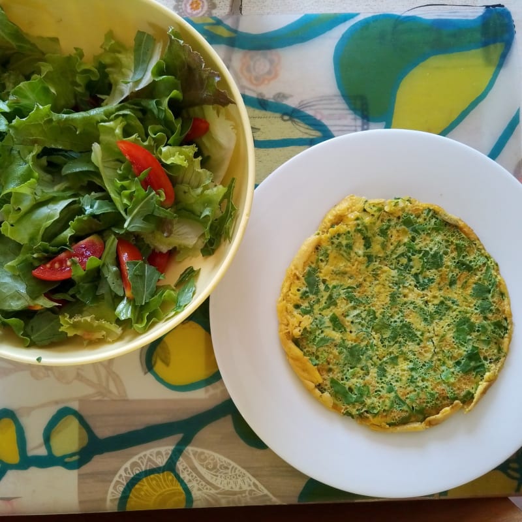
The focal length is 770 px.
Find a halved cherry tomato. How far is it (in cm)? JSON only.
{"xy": [65, 258], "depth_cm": 48.6}
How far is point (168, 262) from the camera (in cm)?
51.4
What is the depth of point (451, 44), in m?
0.582
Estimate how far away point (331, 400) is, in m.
0.532
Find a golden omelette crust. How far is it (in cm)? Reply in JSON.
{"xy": [395, 313], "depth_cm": 54.4}
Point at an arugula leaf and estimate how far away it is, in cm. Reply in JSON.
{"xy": [143, 280], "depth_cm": 48.7}
